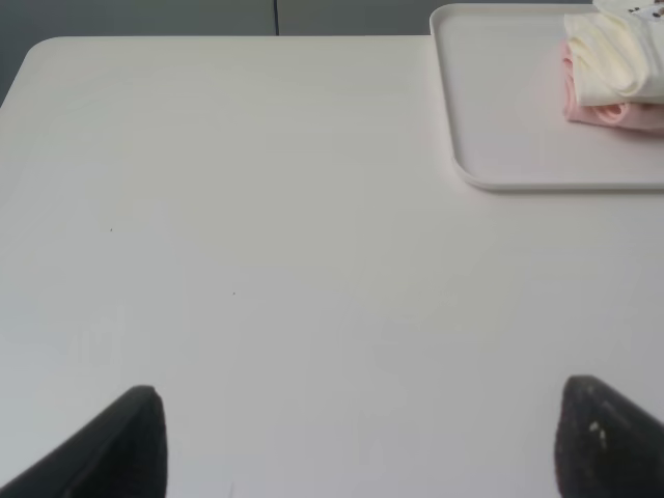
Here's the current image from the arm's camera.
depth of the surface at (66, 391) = 38.7 cm
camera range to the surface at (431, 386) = 39.9 cm
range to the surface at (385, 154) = 53.1 cm
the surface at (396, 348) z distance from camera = 41.5 cm
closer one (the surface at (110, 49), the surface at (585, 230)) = the surface at (585, 230)
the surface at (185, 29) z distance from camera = 71.0 cm
